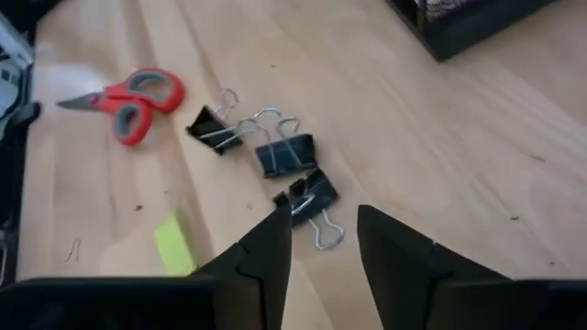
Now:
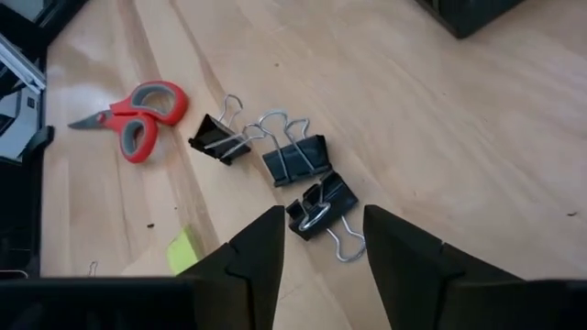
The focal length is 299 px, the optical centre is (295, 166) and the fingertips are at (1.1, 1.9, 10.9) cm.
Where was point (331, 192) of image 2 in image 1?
[314, 186]
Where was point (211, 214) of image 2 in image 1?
[201, 199]
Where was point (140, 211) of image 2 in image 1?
[129, 193]
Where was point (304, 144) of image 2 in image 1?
[293, 141]
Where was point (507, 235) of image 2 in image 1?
[463, 233]
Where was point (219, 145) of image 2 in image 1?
[214, 135]
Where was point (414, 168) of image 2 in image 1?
[390, 170]
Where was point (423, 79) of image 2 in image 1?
[404, 93]
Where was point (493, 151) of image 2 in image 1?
[458, 162]
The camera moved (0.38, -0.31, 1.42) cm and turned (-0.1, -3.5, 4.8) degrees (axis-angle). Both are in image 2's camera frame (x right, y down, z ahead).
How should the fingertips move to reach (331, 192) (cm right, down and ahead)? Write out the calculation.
In image 1: (314, 186)
Lens distortion: small
With the camera's turn undone = (314, 186) rotated by (0.1, 3.5, -4.8) degrees = (334, 183)
Parallax in y = 183 - 192 = -9 px, too small to triangulate
Depth ~ 14.3 cm
Right of the camera = (x - centre x) * depth / focal length = (331 - 295) * 14.3 / 299 = 1.7 cm
Down from the camera = (y - centre y) * depth / focal length = (192 - 166) * 14.3 / 299 = 1.2 cm
From the fingertips = (right, down, depth) - fingertips = (1.7, 1.2, 14.3) - (1.1, 1.9, 10.9) = (0.6, -0.7, 3.4) cm
Between the fingers? no
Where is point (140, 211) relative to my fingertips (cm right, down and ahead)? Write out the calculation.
In image 1: (129, 193)
Lens distortion: small
With the camera's turn undone = (129, 193) rotated by (0.1, 3.5, -4.8) degrees = (155, 204)
Parallax in x = 155 - 140 = 15 px
Pixels from centre = 155 - 295 = -140 px
Depth = (focal length * move right - pixels from centre * move ahead) / parallax = (299 * 0.38 - (-140) * 1.42) / 15 = (113.62 - (-198.8)) / 15 = 312.42 / 15 = 20.8 cm
Right of the camera = (x - centre x) * depth / focal length = (140 - 295) * 20.8 / 299 = -10.8 cm
Down from the camera = (y - centre y) * depth / focal length = (211 - 166) * 20.8 / 299 = 3.1 cm
From the fingertips = (right, down, depth) - fingertips = (-10.8, 3.1, 20.8) - (1.1, 1.9, 10.9) = (-11.9, 1.2, 9.9) cm
Between the fingers? no
